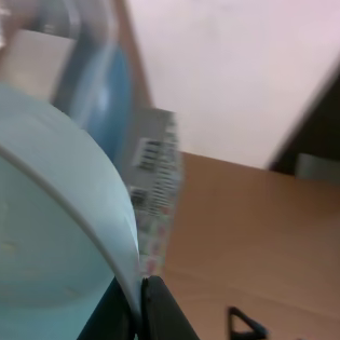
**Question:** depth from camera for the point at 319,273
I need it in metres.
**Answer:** 1.147 meters.

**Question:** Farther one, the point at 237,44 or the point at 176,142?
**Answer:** The point at 176,142.

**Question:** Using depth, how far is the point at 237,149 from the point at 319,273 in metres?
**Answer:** 0.466 meters.

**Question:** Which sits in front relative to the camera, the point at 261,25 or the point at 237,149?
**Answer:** The point at 261,25.

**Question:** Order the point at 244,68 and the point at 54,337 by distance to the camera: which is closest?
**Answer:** The point at 54,337.

